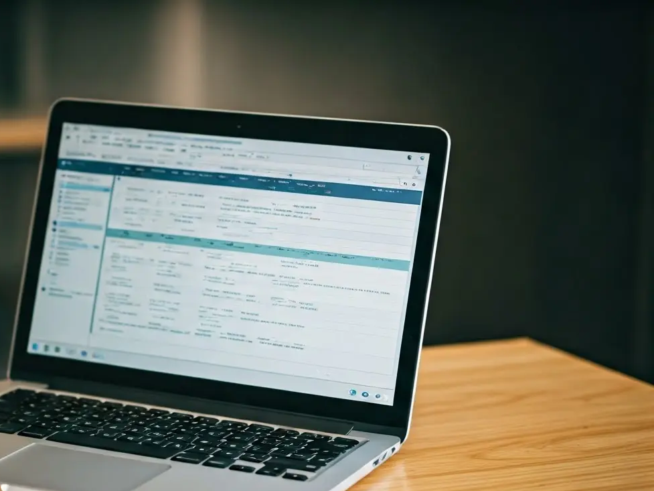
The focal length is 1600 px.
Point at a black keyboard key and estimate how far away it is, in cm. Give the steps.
Location: (114, 444)
Endpoints: (51, 435), (176, 453)
Size in the image = sqrt((176 - 51)**2 + (453 - 435)**2) = 126 px
Real size ~ 7.7 cm
Distance from the camera = focal length * real size / size in the image = 1600 * 7.7 / 126 = 97.8 cm
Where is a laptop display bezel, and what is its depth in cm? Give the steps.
Location: (249, 130)
Endpoints: (29, 250), (430, 250)
Size in the image = 430 - 29 = 401 px
Real size ~ 26.9 cm
Distance from the camera = focal length * real size / size in the image = 1600 * 26.9 / 401 = 107.3 cm
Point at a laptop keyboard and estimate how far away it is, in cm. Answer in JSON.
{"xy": [158, 433], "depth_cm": 100.4}
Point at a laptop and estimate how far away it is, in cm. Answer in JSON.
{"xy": [201, 322], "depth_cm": 107.9}
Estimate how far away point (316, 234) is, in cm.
105.3
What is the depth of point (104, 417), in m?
1.037
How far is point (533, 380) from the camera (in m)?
1.180
